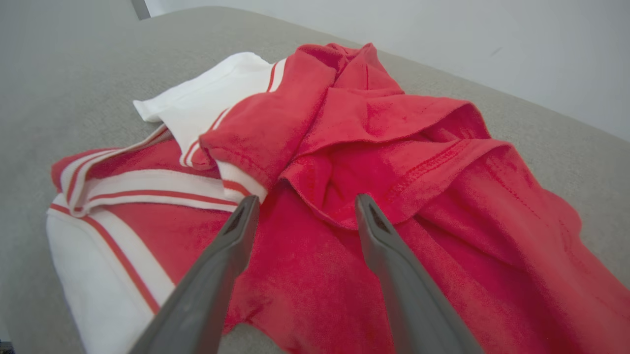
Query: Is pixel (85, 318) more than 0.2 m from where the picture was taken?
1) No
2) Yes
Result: 1
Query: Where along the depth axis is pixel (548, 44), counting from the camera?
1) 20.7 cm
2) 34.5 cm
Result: 2
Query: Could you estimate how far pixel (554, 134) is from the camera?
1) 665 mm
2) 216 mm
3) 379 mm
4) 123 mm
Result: 2
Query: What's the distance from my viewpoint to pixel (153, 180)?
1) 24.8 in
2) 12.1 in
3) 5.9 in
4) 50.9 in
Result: 3
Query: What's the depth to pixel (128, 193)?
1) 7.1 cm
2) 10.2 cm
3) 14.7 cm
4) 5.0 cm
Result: 3
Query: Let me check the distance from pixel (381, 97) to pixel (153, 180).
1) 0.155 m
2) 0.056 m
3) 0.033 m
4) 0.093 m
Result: 1
